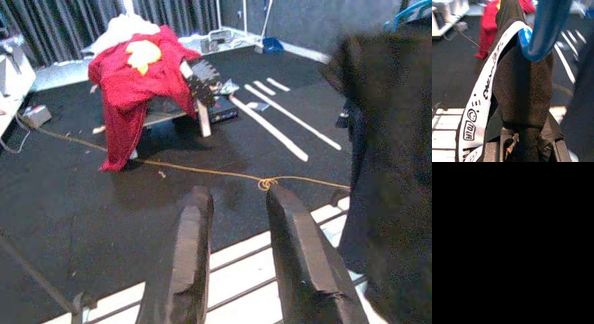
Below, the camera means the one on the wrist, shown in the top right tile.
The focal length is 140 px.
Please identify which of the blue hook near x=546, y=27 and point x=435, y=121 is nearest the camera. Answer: blue hook near x=546, y=27
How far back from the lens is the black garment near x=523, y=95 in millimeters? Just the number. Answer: 68
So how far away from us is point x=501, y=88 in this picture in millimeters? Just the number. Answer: 71
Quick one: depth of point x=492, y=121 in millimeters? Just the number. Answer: 69
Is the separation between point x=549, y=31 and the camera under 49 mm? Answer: no
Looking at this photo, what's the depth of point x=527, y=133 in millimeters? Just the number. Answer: 64
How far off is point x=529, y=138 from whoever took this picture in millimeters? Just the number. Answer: 64
